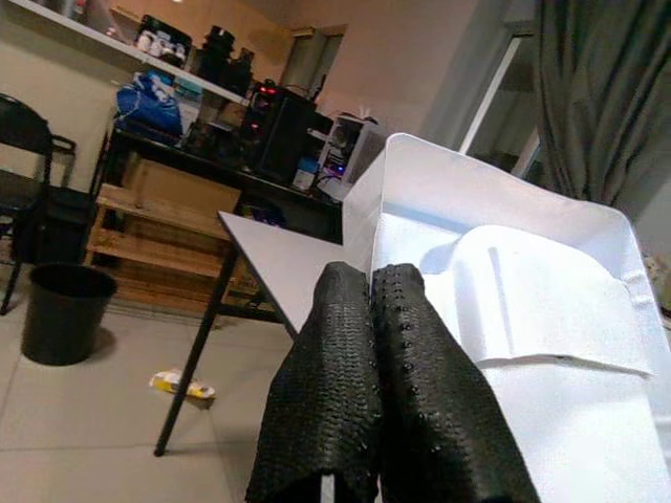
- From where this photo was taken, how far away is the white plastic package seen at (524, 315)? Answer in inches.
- 5 in.
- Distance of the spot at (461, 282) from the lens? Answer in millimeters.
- 126 mm.
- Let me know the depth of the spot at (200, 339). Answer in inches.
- 38 in.
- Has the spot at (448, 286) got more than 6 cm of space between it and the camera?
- Yes.
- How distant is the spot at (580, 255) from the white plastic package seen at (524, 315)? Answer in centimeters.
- 5 cm.
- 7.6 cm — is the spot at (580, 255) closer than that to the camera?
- No.
